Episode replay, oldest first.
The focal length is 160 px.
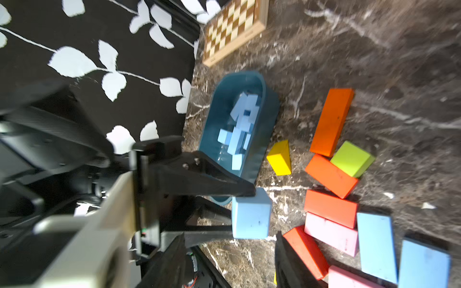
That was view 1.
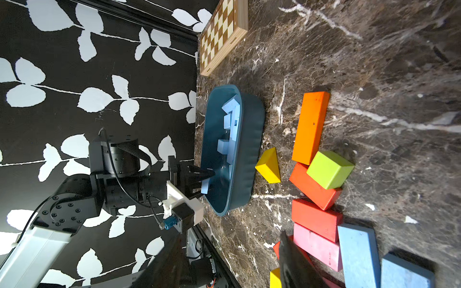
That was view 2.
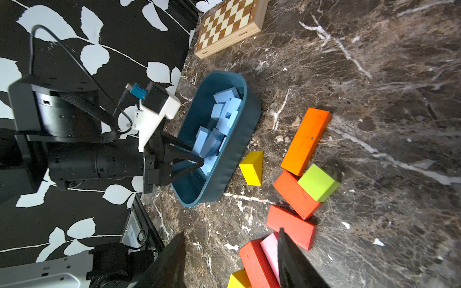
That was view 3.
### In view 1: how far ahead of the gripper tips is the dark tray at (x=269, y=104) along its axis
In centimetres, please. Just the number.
21.9

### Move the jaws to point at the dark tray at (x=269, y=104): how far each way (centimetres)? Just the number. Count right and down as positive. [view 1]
(+6.9, -2.5)

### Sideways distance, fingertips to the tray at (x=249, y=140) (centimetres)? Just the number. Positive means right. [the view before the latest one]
+3.6

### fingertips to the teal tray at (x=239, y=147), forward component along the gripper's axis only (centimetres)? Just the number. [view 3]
19.9

